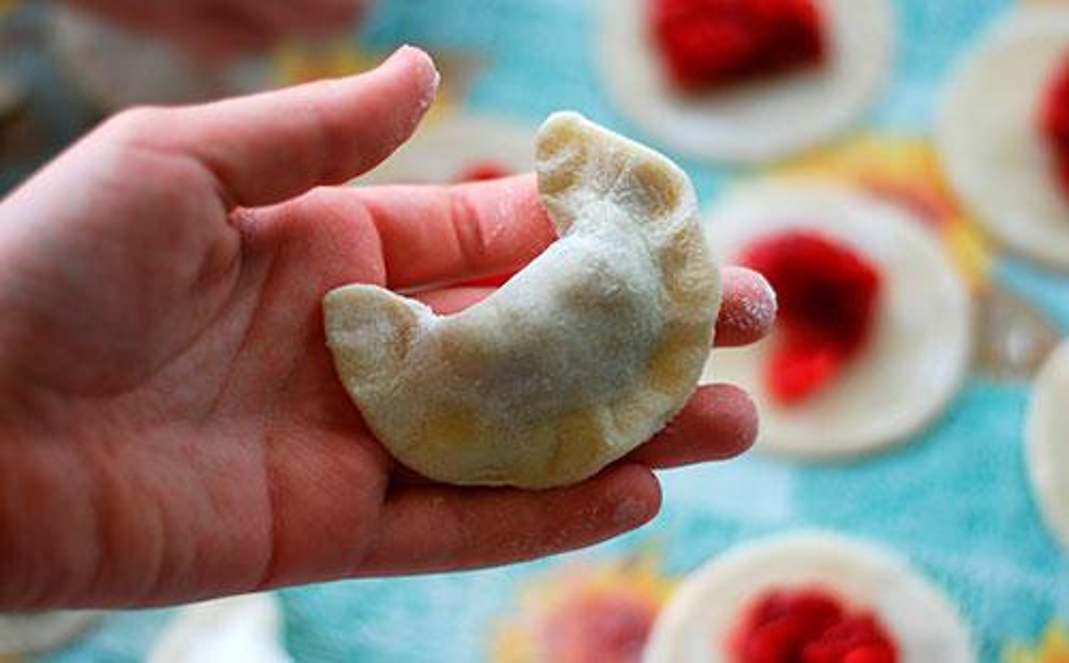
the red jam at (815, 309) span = 0.045 m
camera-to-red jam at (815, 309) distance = 0.638 m
